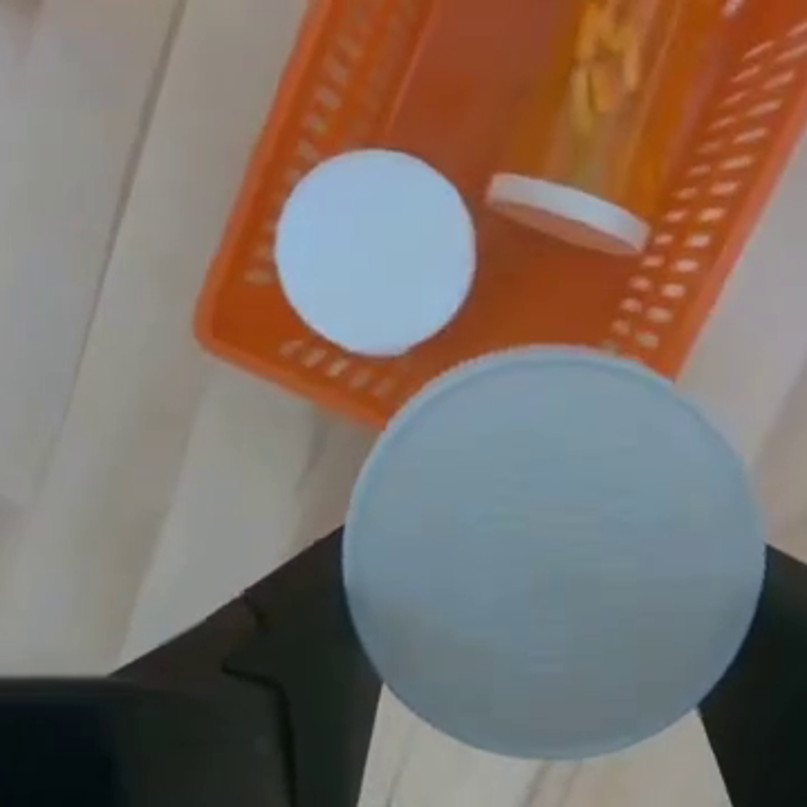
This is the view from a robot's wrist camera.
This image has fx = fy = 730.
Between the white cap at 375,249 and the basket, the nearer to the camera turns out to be the white cap.
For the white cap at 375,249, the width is 45 mm.
